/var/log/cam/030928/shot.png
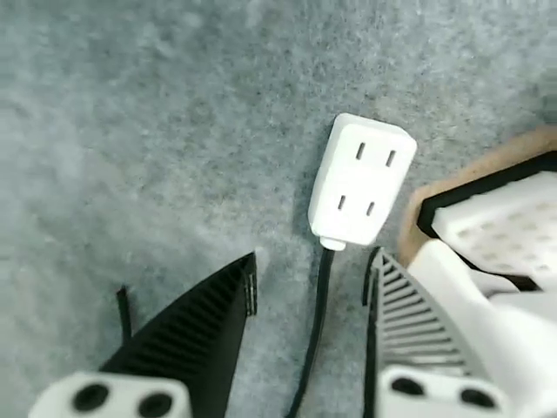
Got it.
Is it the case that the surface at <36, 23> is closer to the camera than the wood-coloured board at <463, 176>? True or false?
true
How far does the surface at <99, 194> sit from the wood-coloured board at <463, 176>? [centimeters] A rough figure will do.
16 centimetres
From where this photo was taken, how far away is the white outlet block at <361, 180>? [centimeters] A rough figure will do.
15 centimetres
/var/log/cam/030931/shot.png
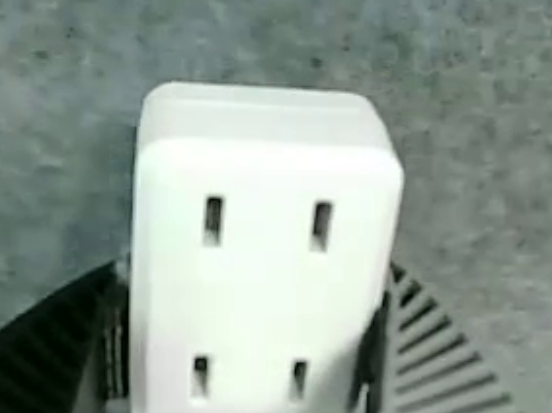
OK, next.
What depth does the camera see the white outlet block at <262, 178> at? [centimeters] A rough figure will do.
11 centimetres
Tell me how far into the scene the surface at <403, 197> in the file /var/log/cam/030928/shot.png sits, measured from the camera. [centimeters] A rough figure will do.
17 centimetres
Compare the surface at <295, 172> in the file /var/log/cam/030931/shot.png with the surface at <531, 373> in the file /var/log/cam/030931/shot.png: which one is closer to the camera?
the surface at <295, 172> in the file /var/log/cam/030931/shot.png
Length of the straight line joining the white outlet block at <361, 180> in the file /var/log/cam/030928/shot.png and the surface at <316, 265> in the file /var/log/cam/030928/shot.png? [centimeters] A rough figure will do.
5 centimetres
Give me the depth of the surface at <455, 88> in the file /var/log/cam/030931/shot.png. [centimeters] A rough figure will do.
14 centimetres
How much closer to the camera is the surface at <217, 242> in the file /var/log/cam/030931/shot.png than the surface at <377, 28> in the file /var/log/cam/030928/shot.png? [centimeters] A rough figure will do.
3 centimetres
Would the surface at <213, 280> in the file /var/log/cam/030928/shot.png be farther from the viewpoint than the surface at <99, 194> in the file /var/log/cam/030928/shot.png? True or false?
false
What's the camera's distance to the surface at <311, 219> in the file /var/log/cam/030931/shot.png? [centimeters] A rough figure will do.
11 centimetres
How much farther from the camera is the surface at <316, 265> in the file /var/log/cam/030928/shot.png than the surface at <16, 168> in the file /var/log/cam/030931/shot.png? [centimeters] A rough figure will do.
4 centimetres
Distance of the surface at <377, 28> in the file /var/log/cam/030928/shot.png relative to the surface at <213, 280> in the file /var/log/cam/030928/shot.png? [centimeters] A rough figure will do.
11 centimetres
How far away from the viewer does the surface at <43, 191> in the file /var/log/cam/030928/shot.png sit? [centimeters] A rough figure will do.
17 centimetres
